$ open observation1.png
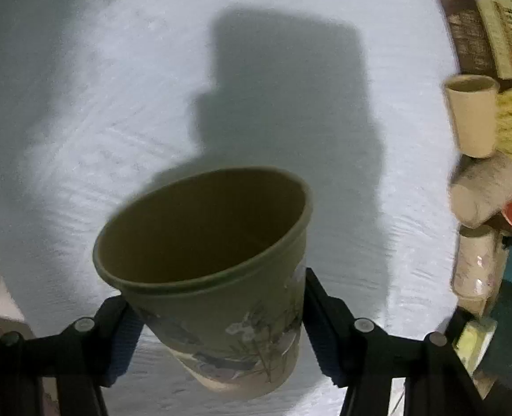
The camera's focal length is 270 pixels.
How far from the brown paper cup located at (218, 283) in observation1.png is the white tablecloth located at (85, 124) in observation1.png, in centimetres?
approximately 10.3 centimetres
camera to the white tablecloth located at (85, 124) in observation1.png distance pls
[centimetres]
approximately 10.5 centimetres
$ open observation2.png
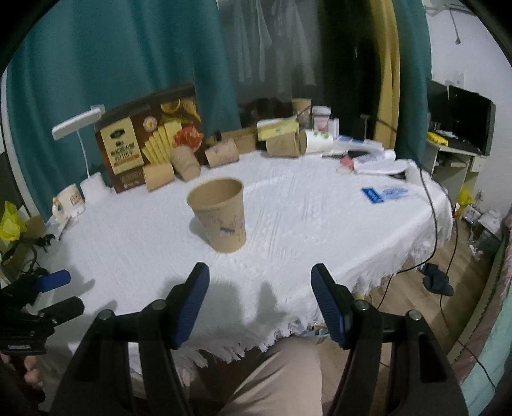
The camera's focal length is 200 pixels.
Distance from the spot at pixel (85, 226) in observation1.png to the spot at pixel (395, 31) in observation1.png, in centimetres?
approximately 28.1 centimetres
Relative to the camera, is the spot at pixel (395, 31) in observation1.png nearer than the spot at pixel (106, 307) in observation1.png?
no
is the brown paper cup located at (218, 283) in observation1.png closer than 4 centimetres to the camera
no
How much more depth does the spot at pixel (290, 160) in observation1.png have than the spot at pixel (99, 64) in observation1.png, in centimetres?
approximately 5.5 centimetres
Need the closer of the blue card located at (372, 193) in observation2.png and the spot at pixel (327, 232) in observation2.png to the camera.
the spot at pixel (327, 232) in observation2.png
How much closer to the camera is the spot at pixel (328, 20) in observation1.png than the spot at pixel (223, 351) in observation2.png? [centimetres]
7.0 centimetres
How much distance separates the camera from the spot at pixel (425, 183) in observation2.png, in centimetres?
approximately 32.1 centimetres
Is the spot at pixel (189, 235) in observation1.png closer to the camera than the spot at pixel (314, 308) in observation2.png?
yes
